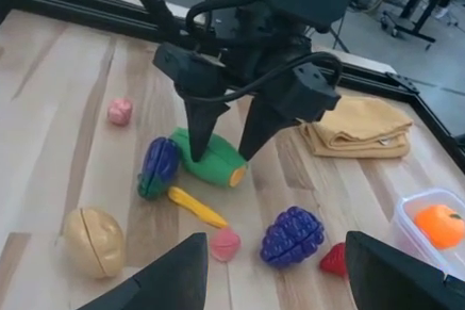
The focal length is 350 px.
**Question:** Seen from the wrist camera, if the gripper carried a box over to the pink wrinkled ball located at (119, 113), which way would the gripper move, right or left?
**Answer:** Left

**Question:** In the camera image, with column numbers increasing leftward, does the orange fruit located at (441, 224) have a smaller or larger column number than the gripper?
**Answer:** Smaller

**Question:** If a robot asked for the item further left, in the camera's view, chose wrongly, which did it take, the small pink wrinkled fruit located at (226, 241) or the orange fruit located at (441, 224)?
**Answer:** The orange fruit

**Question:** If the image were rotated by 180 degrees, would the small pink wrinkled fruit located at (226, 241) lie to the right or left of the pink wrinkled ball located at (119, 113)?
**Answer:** Left

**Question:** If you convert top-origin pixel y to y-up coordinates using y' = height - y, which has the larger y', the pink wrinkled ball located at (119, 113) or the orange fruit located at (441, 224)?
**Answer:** The pink wrinkled ball

